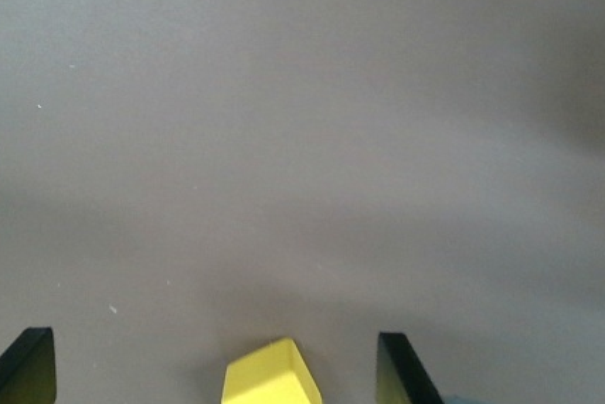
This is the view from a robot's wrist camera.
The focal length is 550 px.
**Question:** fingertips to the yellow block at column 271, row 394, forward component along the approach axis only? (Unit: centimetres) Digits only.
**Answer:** 15

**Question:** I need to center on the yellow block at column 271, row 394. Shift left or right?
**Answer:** right

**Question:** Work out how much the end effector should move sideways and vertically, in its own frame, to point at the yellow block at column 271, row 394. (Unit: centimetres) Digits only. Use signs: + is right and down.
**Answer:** [2, 11]

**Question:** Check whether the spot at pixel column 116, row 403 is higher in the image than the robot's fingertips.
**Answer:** no

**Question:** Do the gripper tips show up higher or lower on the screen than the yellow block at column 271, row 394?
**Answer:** higher

